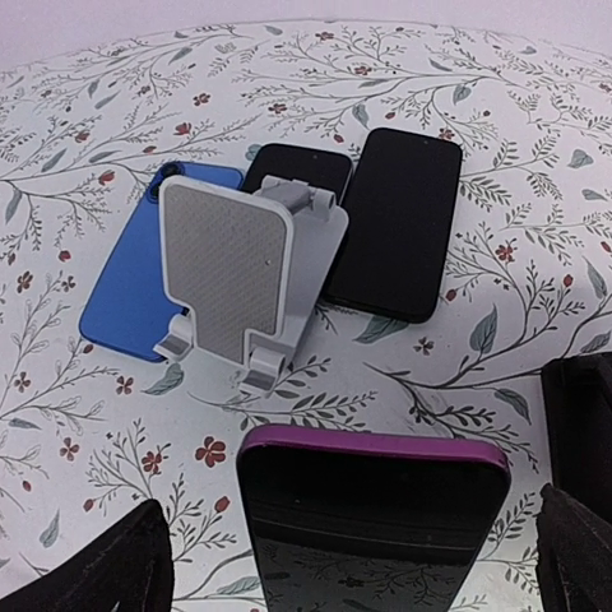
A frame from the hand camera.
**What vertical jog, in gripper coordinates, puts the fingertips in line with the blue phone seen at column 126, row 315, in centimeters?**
For the arm to point straight at the blue phone seen at column 126, row 315, its up/down shift in gripper coordinates is 2.3 cm down.

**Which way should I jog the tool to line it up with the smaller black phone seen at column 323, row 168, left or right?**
Aligning the TCP with the smaller black phone seen at column 323, row 168 requires a shift to the left.

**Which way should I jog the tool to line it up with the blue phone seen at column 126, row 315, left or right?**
Aligning the TCP with the blue phone seen at column 126, row 315 requires a shift to the left.

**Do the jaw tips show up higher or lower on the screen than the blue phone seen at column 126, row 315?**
In the frame, the jaw tips appear lower than the blue phone seen at column 126, row 315.

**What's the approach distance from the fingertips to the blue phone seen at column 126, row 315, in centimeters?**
The forward distance from the fingertips along the approach axis to the blue phone seen at column 126, row 315 is 15.7 cm.

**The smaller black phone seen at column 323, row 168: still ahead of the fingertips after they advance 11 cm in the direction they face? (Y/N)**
Y

